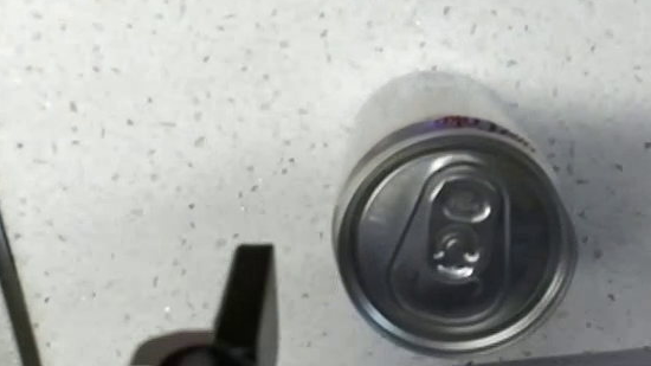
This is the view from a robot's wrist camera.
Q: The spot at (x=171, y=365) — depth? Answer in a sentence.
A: The spot at (x=171, y=365) is at a depth of 0.12 m.
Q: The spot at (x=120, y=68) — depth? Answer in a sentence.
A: The spot at (x=120, y=68) is at a depth of 0.29 m.
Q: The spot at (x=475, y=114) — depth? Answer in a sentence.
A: The spot at (x=475, y=114) is at a depth of 0.23 m.
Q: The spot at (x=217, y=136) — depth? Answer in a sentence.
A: The spot at (x=217, y=136) is at a depth of 0.29 m.
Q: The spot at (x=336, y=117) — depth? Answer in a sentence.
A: The spot at (x=336, y=117) is at a depth of 0.29 m.
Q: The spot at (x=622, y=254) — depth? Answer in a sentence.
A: The spot at (x=622, y=254) is at a depth of 0.30 m.
